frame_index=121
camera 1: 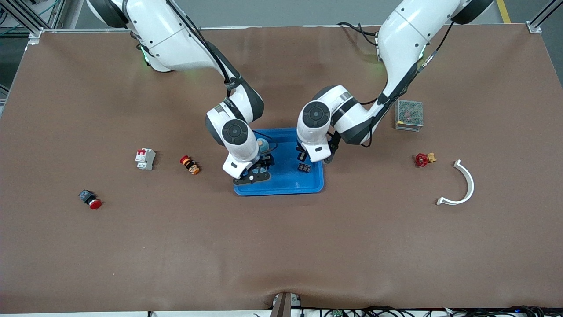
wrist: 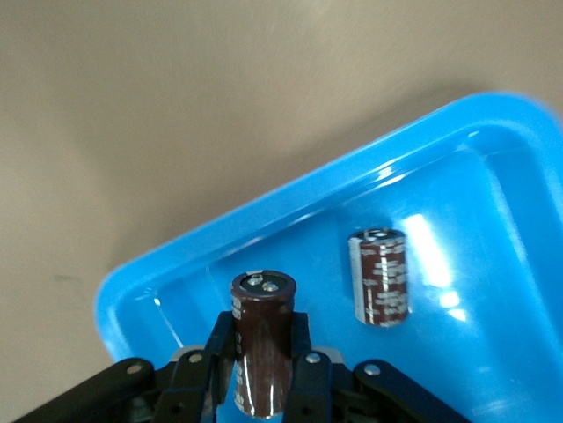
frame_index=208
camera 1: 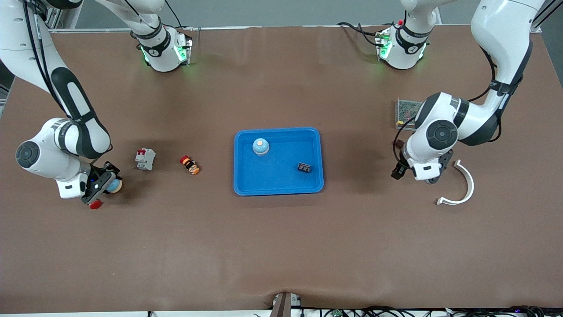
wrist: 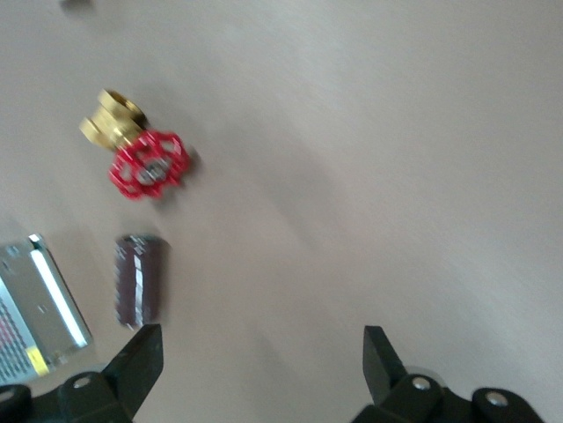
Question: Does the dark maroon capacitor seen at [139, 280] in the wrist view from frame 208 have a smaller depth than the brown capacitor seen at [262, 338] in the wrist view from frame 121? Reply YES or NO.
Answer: NO.

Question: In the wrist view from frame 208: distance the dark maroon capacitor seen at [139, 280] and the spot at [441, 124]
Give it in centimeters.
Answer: 22.5 cm.

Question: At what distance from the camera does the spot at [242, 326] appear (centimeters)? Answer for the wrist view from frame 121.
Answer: 14.6 cm.

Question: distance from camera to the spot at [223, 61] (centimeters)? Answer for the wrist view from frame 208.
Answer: 22.8 cm.

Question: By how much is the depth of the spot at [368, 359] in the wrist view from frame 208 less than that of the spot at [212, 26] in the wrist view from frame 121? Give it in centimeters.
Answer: 5.0 cm.

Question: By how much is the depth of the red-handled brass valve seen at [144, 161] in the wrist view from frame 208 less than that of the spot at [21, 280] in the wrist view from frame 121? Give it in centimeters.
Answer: 3.6 cm.

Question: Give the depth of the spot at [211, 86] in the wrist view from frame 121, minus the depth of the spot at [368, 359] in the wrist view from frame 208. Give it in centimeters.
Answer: 5.5 cm.

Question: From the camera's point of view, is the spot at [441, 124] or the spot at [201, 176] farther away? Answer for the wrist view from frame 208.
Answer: The spot at [201, 176].

